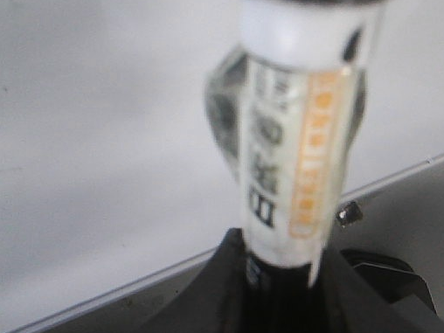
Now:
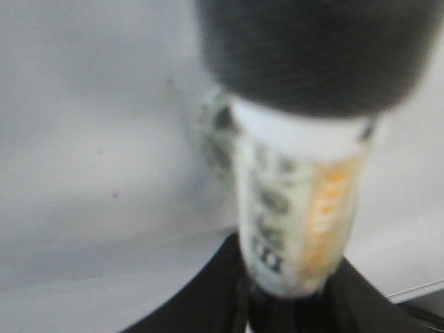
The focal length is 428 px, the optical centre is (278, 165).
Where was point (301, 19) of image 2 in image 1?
out of view
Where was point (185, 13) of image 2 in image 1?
out of view
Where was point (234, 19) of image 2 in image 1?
out of view
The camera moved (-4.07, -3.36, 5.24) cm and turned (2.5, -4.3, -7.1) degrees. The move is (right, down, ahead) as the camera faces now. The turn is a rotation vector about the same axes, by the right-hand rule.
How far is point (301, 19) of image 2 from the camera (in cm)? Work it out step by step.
In image 1: out of view, so can't triangulate
Depth ≈ 6.8 cm
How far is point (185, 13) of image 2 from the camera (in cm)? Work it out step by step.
In image 1: out of view, so can't triangulate
Depth ≈ 12.2 cm
